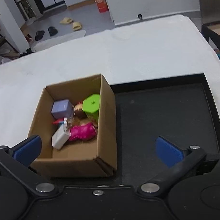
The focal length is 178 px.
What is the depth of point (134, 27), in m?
0.680
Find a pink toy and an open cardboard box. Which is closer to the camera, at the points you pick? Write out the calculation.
Pink toy: at (82, 131), depth ≈ 36.8 cm
Open cardboard box: at (107, 144), depth ≈ 30.0 cm
Compare the depths: 30.0 < 36.8
Answer: open cardboard box
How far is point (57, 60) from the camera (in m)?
0.696
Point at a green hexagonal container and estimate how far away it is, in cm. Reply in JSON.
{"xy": [92, 104], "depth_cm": 38.1}
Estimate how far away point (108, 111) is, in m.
0.349
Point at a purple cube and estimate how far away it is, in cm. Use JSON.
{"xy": [61, 108], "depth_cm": 41.5}
